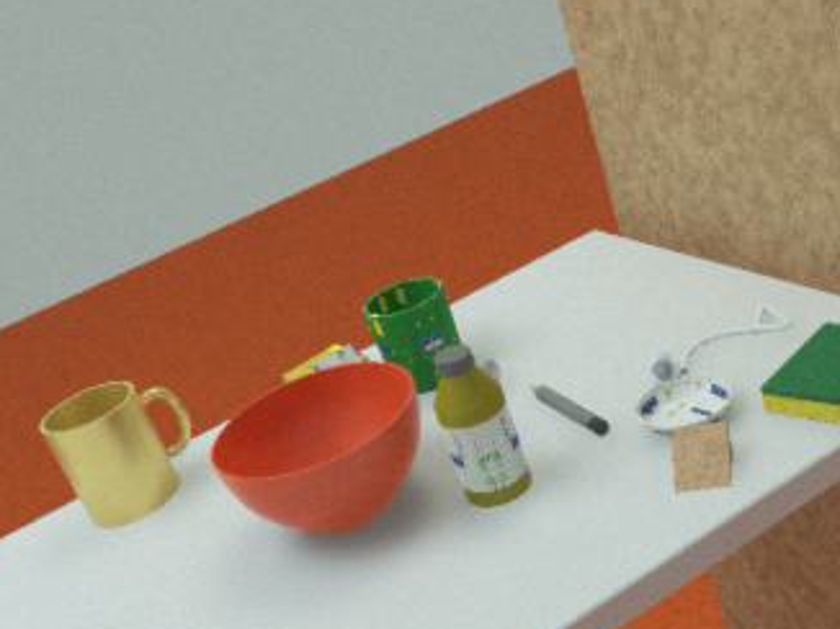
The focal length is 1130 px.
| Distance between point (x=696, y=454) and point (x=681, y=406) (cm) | 9.5 |
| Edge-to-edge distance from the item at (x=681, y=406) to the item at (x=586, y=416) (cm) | 2.6 |
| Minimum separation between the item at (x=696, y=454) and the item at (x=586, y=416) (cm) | 7.8 |
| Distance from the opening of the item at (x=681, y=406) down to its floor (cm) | 1.4 |
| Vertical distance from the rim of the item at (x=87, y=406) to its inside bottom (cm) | 10.1 |
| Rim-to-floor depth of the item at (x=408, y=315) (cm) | 8.6 |
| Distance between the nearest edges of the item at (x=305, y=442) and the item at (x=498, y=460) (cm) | 2.0 |
